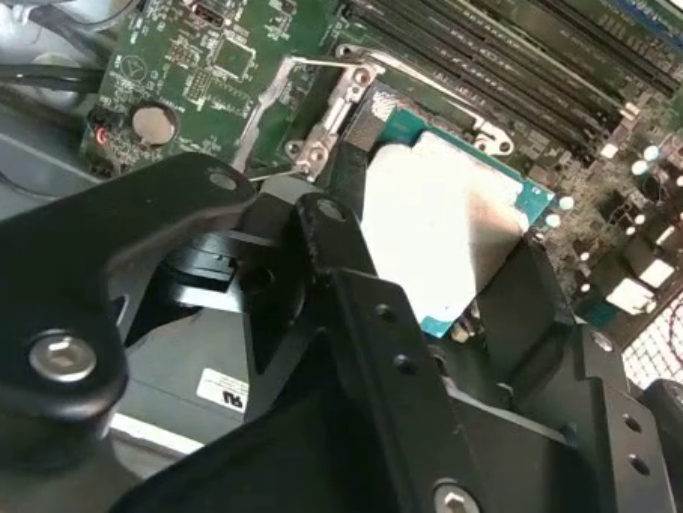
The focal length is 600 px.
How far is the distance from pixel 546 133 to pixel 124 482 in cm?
28.1

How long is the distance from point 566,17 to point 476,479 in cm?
26.0

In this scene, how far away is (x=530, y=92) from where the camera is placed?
0.944ft

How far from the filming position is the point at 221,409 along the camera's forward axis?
0.245 meters

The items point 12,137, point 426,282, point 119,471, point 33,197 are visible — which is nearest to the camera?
point 119,471

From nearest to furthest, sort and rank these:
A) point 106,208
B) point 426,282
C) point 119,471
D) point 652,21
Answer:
1. point 119,471
2. point 106,208
3. point 426,282
4. point 652,21

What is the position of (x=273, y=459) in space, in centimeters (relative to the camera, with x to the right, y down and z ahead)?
(-0.8, 2.3, 6.8)

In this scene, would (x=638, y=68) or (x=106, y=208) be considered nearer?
(x=106, y=208)

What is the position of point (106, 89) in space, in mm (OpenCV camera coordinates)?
(-116, -83, 304)

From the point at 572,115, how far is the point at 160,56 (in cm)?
20.6

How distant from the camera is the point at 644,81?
0.907ft

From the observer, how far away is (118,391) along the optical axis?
0.216ft

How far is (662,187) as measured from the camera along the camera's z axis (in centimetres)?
30.4

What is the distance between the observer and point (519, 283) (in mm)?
139

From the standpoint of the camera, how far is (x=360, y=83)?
0.940ft

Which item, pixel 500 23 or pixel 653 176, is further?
pixel 653 176

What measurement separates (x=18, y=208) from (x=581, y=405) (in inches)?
10.41

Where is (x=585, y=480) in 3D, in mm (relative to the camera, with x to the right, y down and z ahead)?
(34, 31, 80)

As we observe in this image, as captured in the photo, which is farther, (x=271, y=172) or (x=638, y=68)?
(x=271, y=172)

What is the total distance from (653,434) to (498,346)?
1.96 inches

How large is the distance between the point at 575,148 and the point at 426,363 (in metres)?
0.253

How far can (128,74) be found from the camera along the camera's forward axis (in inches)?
11.79

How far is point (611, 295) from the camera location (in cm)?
31.5
